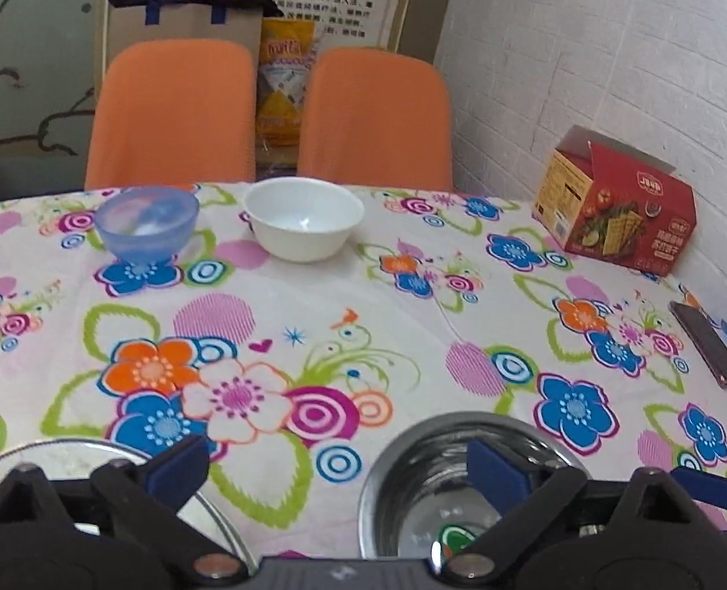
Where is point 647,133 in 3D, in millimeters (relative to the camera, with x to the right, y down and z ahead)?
(503, -298, 611)

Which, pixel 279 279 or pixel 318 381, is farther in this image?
pixel 279 279

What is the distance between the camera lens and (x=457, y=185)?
48.89 inches

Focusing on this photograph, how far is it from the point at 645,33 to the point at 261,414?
866mm

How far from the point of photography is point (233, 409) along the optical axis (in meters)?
0.258

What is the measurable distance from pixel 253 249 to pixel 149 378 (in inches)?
7.01

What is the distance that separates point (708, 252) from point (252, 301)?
0.662 metres

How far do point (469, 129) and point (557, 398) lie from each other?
1022 mm

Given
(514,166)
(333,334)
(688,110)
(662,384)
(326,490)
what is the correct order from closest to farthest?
(326,490) → (333,334) → (662,384) → (688,110) → (514,166)

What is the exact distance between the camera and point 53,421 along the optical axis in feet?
0.708

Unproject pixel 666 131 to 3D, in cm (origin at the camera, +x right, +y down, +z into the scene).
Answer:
(51.8, -29.3, 57.0)

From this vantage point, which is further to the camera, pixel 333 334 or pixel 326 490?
pixel 333 334

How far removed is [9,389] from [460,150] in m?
1.232

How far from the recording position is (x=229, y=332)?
309mm

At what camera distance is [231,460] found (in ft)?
0.754

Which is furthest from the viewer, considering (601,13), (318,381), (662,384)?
(601,13)

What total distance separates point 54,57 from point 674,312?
1689 millimetres

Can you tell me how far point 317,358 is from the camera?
310 millimetres

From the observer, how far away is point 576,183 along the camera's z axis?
0.518 meters

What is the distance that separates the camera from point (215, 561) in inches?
2.21

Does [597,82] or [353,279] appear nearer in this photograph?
[353,279]

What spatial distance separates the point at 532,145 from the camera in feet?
3.004

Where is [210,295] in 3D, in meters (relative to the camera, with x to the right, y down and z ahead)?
(-0.124, -0.001, 0.337)
